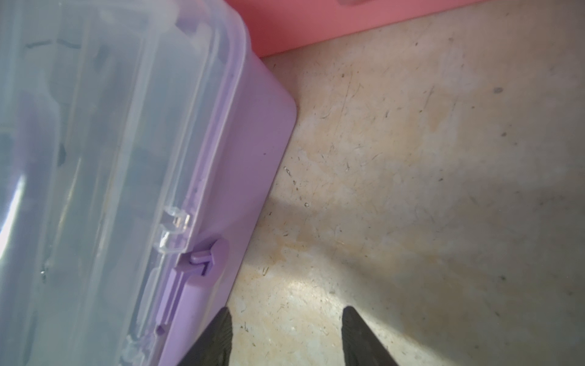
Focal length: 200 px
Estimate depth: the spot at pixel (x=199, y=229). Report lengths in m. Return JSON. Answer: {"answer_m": 0.100}
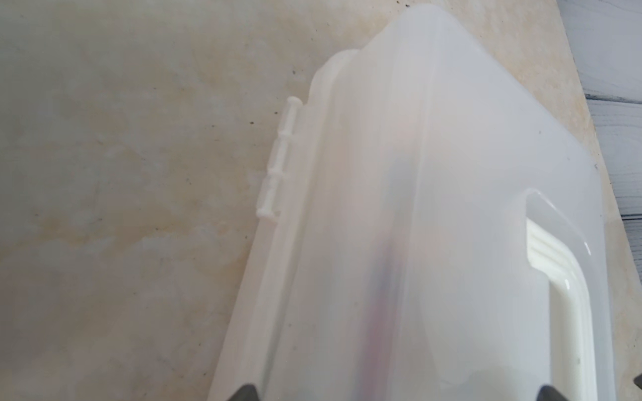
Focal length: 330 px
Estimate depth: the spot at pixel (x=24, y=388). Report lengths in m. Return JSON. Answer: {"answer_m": 0.145}
